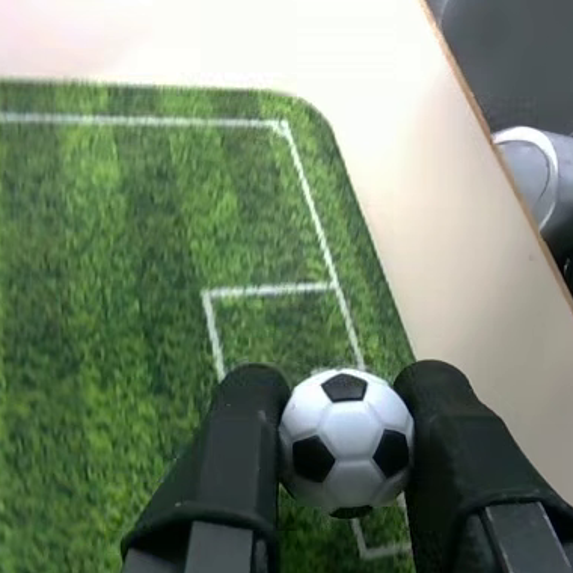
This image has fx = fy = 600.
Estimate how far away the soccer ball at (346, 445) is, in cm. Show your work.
Physical span ≈ 2.2 cm
Edges: (346, 368), (346, 516)
Span in pixels = 516 - 368 = 148 px
Distance from the camera = focal length · physical span / span in pixels = 600 · 2.2 / 148 = 8.9 cm
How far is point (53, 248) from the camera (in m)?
0.12
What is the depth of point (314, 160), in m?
0.15
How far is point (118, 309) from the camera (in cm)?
12.0
